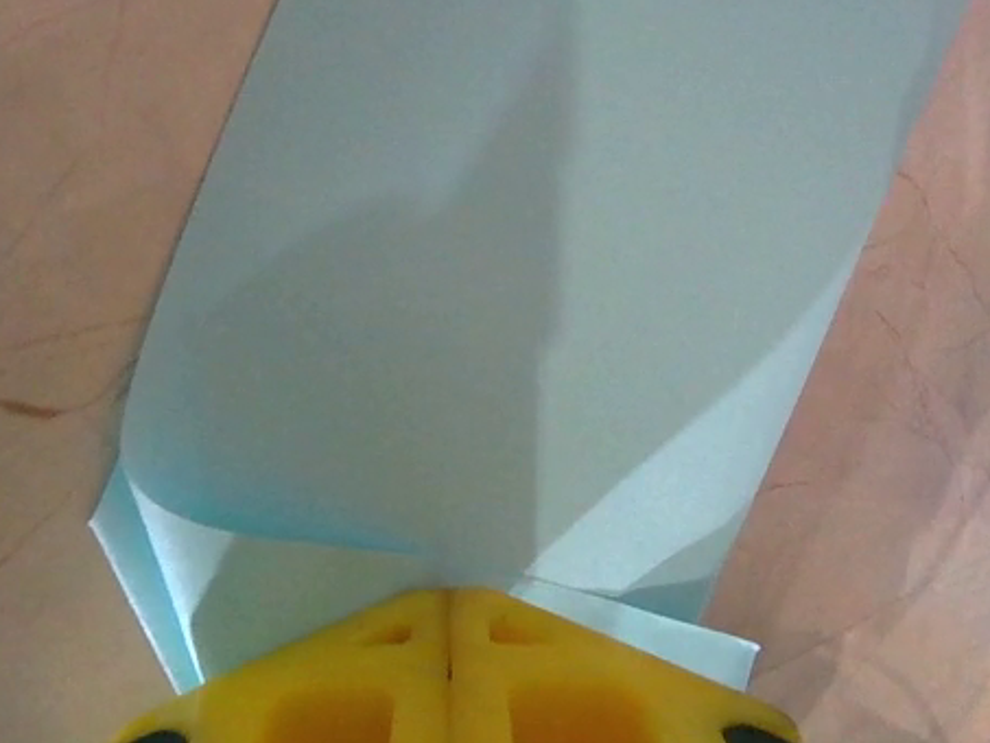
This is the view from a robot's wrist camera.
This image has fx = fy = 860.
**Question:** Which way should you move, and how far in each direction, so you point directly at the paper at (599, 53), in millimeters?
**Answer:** Right by 16 millimeters, then up by 57 millimeters

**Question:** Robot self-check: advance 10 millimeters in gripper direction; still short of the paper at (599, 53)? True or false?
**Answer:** True

